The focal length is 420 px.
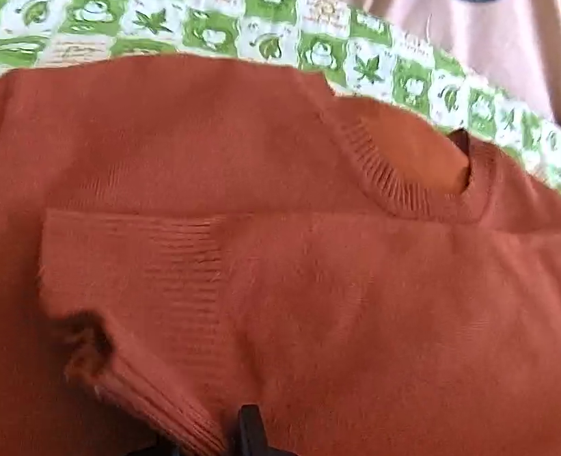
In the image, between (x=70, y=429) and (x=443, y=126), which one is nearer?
(x=70, y=429)

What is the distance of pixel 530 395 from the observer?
0.548ft

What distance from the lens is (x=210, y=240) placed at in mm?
147

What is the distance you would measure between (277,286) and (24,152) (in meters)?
0.106

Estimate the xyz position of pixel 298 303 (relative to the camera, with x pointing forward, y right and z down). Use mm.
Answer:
(149, 6, 27)

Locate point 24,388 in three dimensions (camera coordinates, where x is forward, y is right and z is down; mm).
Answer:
(90, -67, 40)

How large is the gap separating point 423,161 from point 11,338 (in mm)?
236

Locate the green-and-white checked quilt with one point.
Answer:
(93, 20)

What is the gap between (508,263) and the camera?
0.230 m

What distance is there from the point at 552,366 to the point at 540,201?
155mm

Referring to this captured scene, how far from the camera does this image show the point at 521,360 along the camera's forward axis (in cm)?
18.1

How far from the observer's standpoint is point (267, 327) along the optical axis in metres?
0.139

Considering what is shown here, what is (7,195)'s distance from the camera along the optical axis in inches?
4.83

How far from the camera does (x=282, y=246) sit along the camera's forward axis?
0.522 ft

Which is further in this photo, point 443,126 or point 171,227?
point 443,126

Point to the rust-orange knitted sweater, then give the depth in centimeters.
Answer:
(352,315), 15.6 centimeters

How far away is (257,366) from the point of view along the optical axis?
129 mm

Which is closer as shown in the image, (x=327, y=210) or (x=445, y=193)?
(x=327, y=210)

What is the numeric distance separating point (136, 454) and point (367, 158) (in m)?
0.182
